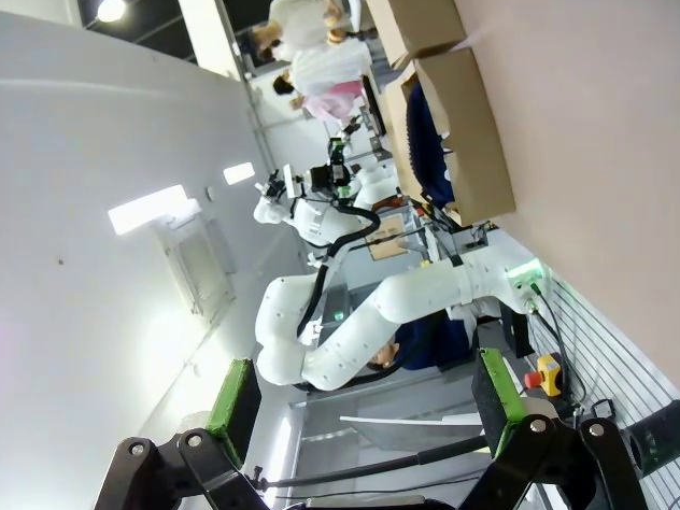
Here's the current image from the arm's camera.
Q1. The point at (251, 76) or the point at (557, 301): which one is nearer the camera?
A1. the point at (557, 301)

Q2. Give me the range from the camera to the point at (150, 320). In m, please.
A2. 2.21 m

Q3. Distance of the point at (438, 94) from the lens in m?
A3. 0.48 m

